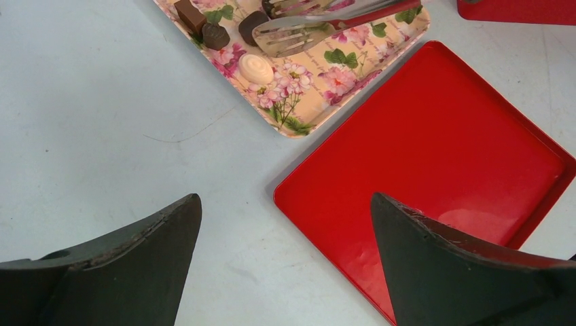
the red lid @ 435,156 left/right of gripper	right
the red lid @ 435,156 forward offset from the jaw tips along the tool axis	11.1 centimetres
